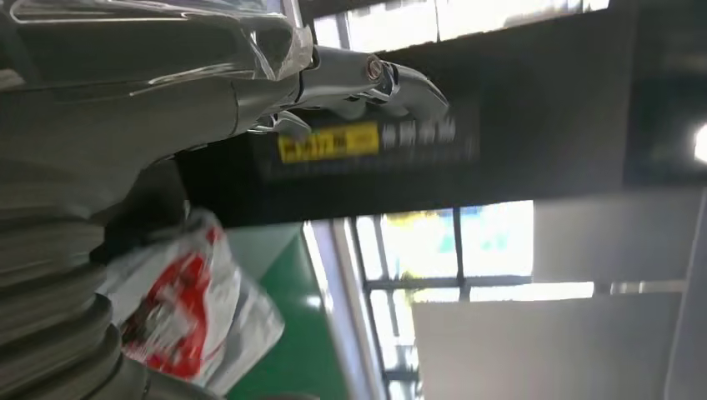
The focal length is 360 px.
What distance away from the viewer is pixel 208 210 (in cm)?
37.4

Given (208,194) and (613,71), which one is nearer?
(613,71)

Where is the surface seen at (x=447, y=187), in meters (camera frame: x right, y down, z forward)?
(0.081, -0.013, 0.311)

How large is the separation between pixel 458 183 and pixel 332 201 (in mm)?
114

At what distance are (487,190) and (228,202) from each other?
24.7 centimetres

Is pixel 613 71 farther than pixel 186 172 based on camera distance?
No

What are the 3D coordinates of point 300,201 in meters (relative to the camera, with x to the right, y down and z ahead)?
(-0.051, -0.002, 0.347)

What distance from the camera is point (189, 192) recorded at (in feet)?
1.23

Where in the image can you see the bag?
[188, 309]

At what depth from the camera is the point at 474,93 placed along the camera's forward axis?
28.2 centimetres

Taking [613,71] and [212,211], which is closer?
[613,71]

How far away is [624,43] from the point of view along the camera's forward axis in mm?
251

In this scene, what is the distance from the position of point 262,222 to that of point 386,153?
0.14 m

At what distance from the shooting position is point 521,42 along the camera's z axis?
264 millimetres

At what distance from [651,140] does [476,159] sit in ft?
0.43

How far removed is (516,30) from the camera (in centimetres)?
26.2

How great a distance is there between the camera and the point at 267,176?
347mm

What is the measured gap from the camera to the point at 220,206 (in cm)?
37.0
